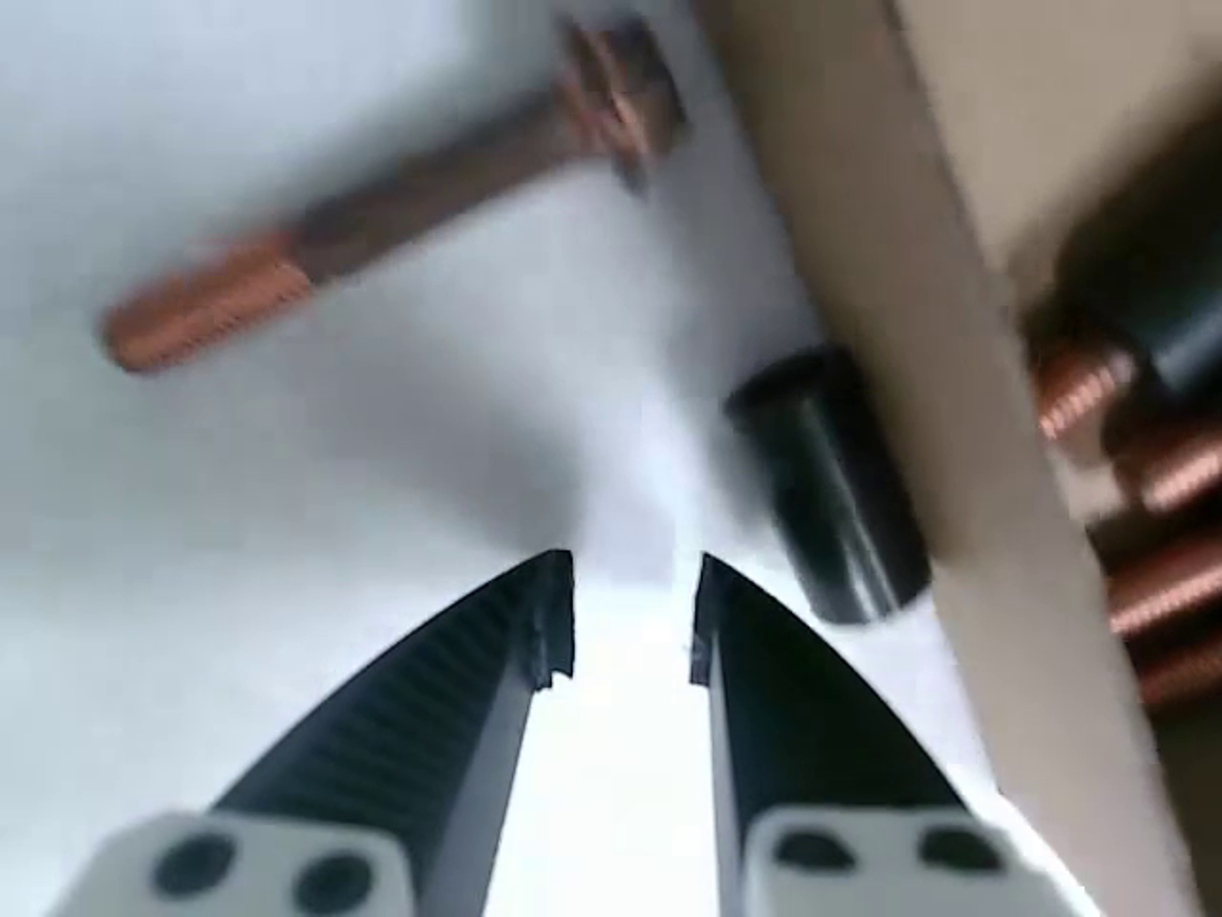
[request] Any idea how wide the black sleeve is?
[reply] 1.7 centimeters
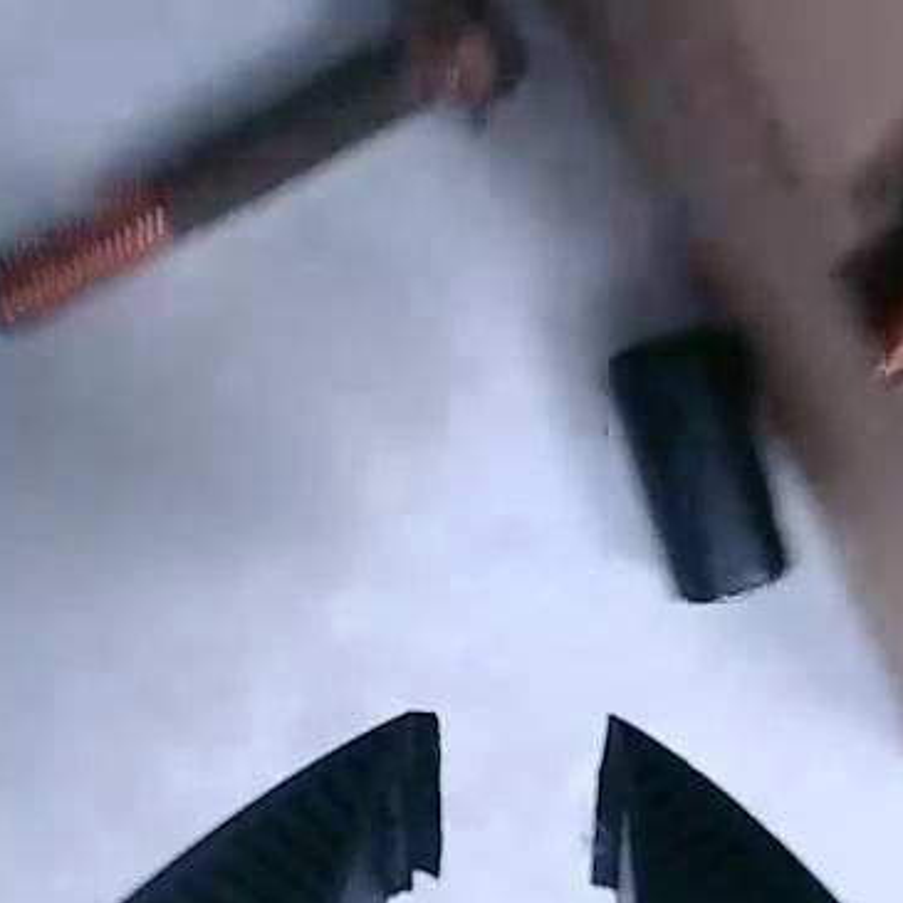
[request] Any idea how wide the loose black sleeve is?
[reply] 1.6 centimeters
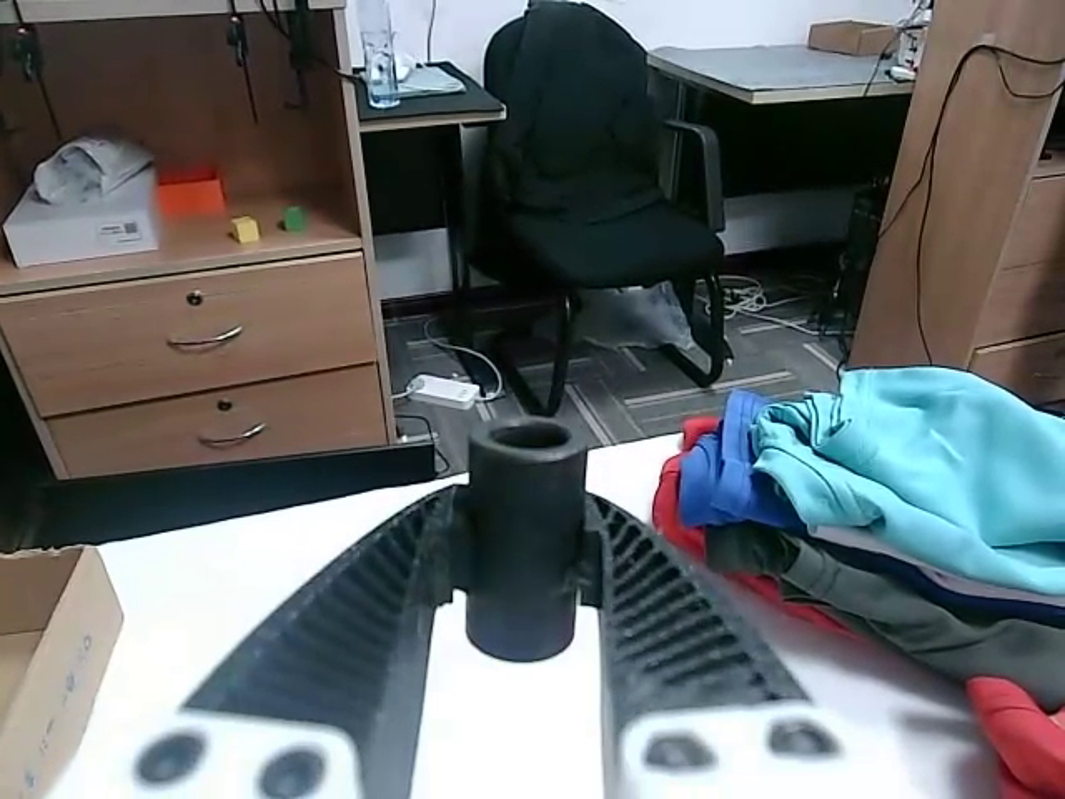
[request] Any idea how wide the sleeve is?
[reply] 1.9 centimeters
